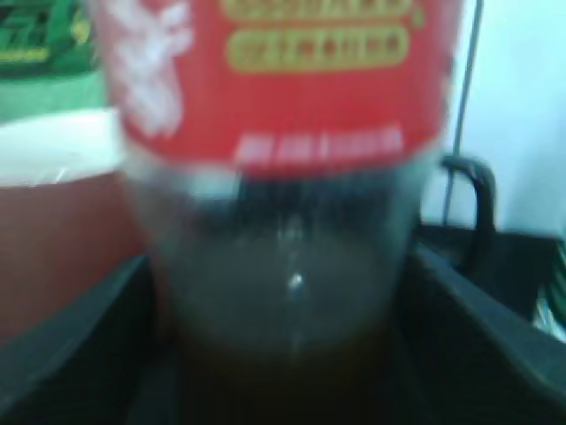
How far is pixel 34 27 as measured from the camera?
0.253m

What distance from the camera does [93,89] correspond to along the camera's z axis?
0.285 metres

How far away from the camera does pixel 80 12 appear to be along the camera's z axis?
266 mm
